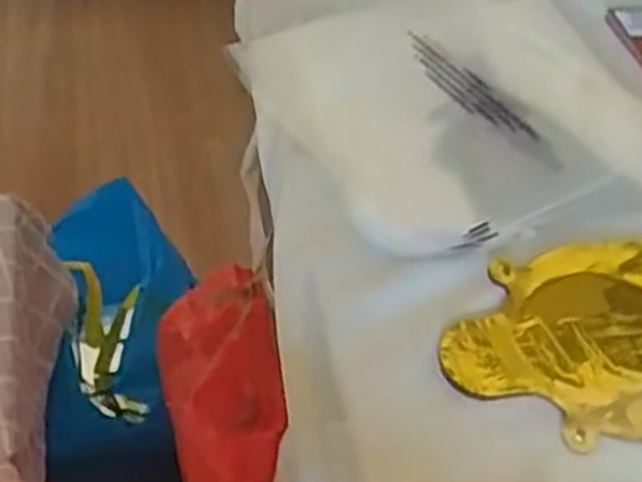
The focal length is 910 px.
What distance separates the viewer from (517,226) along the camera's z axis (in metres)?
0.501

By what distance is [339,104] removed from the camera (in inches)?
22.03

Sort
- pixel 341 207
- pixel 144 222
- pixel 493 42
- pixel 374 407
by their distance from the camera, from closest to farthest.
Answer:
pixel 374 407 → pixel 341 207 → pixel 493 42 → pixel 144 222

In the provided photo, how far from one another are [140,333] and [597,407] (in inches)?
29.17

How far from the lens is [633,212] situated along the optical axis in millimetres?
524

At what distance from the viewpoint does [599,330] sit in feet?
1.512

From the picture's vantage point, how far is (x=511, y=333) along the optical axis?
0.454m

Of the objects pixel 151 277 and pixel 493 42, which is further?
pixel 151 277

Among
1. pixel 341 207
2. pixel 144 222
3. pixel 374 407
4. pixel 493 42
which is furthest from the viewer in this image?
pixel 144 222

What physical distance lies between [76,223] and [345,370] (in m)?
0.730

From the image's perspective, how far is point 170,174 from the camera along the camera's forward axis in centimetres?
188.4

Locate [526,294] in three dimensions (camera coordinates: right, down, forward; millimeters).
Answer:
(104, 27, 472)

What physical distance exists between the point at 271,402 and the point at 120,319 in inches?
21.16

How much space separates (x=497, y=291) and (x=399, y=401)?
86 mm

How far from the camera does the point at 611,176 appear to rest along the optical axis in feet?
1.774

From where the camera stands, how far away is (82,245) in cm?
108.9

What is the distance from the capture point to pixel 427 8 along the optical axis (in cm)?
63.6

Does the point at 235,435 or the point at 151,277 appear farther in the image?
the point at 151,277

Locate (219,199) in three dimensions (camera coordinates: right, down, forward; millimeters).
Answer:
(-214, -87, 1906)

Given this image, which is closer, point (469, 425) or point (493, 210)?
point (469, 425)

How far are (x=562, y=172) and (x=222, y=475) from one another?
0.315m

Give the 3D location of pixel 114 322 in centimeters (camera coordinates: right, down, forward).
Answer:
(-25.6, 10.1, 111.9)

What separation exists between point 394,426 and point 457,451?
3.0 cm
